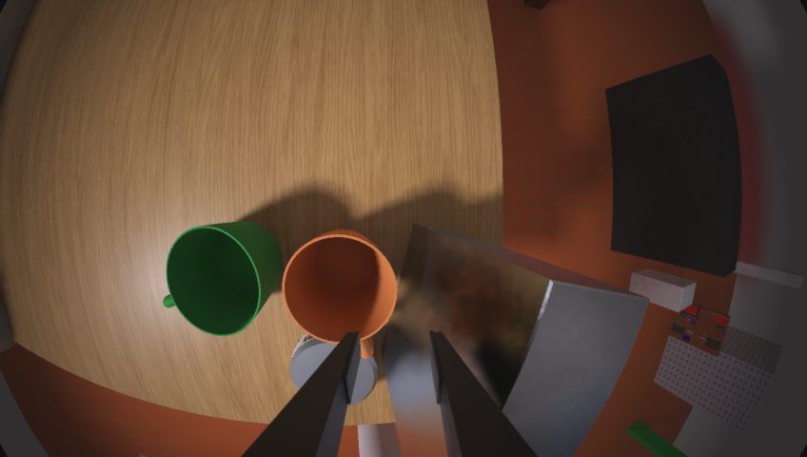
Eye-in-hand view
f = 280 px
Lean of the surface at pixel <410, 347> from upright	0 degrees
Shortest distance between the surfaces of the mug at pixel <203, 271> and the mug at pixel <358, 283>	2 cm
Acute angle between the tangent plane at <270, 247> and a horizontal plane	87 degrees
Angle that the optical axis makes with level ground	79 degrees
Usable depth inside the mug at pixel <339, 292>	9 cm
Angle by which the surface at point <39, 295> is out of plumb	90 degrees
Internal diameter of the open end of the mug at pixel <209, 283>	8 cm
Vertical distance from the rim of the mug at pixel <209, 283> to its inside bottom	8 cm
